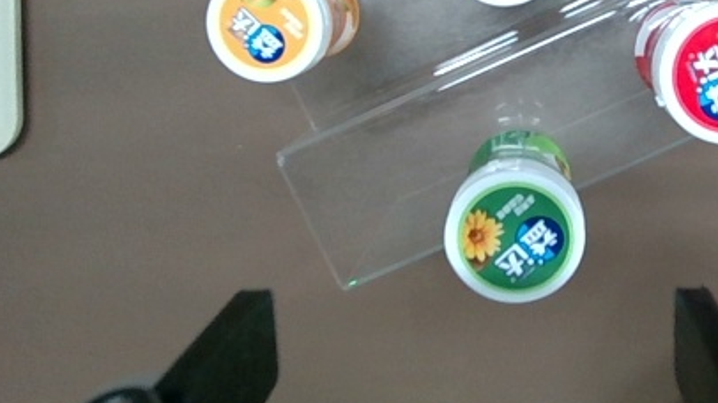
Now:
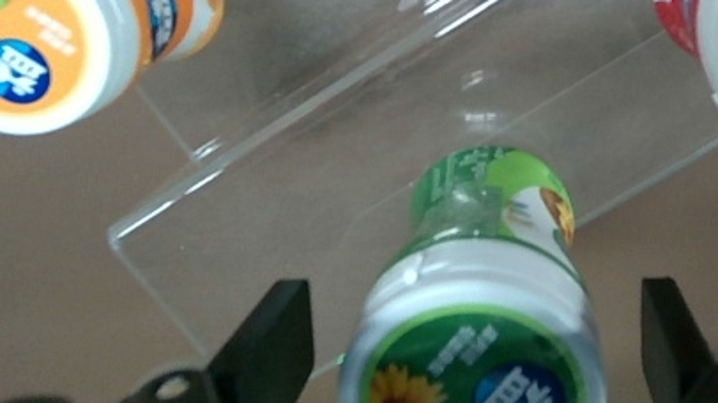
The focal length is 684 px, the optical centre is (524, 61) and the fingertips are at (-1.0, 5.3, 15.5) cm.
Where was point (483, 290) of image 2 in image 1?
[530, 177]
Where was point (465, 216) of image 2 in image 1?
[518, 150]
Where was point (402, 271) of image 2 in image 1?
[487, 167]
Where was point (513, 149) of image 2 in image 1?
[539, 134]
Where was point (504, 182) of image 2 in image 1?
[536, 147]
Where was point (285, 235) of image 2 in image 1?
[388, 172]
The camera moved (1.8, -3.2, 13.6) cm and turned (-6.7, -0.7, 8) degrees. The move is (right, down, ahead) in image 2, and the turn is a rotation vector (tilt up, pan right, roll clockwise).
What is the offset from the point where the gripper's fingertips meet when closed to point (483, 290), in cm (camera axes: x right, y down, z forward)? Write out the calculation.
Match in image 1: (530, 177)
Lens distortion: small
Corrected for the turn = (530, 177) rotated by (6.7, 0.7, -8) degrees = (549, 94)
Parallax in y = 94 - 290 = -196 px
Pixels from centre = 94 - 61 = 33 px
Depth = (focal length · move down - pixels from centre · move ahead) / parallax = (684 · (-3.2) - 33 · 13.6) / (-196) = (-2188.8 - 448.8) / (-196) = -2637.6 / (-196) = 13.5 cm
Right of the camera = (x - centre x) · depth / focal length = (483 - 524) · 13.5 / 684 = -0.8 cm
Down from the camera = (y - centre y) · depth / focal length = (290 - 61) · 13.5 / 684 = 4.5 cm
From the fingertips = (right, down, depth) - fingertips = (-0.8, 4.5, 13.5) - (-1.0, 5.3, 15.5) = (0.2, -0.8, -2.0) cm
Is that point where the fingertips would close? maybe
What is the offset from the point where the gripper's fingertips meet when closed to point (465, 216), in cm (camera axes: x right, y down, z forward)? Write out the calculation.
Match in image 1: (518, 150)
Lens distortion: small
Corrected for the turn = (518, 150) rotated by (6.7, 0.7, -8) degrees = (533, 69)
Parallax in y = 69 - 216 = -147 px
Pixels from centre = 69 - 61 = 8 px
Depth = (focal length · move down - pixels from centre · move ahead) / parallax = (684 · (-3.2) - 8 · 13.6) / (-147) = (-2188.8 - 108.8) / (-147) = -2297.6 / (-147) = 15.6 cm
Right of the camera = (x - centre x) · depth / focal length = (465 - 524) · 15.6 / 684 = -1.3 cm
Down from the camera = (y - centre y) · depth / focal length = (216 - 61) · 15.6 / 684 = 3.5 cm
From the fingertips = (right, down, depth) - fingertips = (-1.3, 3.5, 15.6) - (-1.0, 5.3, 15.5) = (-0.3, -1.8, 0.1) cm
Is that point where the fingertips would close? maybe
